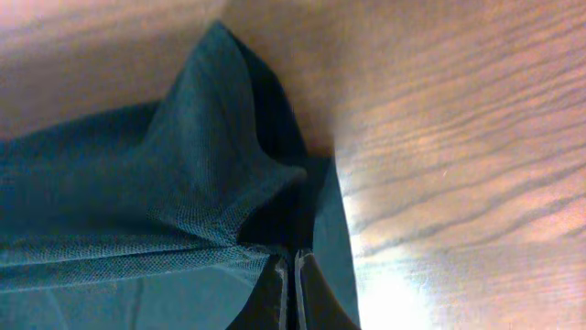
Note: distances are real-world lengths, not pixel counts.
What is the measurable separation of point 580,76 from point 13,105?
1.189ft

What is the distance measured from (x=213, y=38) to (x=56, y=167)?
15.6cm

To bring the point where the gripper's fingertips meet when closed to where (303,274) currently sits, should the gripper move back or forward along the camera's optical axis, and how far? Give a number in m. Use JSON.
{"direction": "back", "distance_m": 0.019}

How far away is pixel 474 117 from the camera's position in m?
0.176

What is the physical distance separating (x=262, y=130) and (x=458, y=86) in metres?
0.120

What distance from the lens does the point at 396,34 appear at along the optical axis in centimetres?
16.7

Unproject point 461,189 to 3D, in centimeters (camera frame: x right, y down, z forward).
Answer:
(11.1, 1.7, 19.2)

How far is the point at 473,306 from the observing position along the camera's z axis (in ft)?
0.724

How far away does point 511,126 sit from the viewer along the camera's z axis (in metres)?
0.175

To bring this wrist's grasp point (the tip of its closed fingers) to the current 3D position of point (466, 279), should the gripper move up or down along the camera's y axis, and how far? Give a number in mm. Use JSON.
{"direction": "down", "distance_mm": 49}

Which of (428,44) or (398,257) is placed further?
(398,257)

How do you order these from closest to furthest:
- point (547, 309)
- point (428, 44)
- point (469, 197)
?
point (428, 44), point (469, 197), point (547, 309)

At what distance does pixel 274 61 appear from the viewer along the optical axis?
0.180m

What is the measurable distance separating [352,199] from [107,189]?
17.4 cm

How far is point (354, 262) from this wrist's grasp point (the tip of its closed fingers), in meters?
0.140

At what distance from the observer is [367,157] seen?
0.633 ft

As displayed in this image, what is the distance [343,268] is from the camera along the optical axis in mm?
219

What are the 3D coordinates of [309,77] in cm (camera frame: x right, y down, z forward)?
(1.2, -5.2, 18.1)

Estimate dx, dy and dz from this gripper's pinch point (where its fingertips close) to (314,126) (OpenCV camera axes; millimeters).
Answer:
(16, -59, 95)

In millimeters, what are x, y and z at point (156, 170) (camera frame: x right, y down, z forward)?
(-91, 4, 201)

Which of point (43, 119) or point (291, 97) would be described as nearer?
point (291, 97)

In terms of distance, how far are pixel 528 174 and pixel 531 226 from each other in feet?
0.126

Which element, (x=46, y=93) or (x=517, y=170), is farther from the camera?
(x=46, y=93)

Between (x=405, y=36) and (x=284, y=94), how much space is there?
7.7 cm

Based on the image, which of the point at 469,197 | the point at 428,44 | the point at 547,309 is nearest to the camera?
the point at 428,44

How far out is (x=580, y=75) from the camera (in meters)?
0.162

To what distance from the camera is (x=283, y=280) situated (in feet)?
0.243
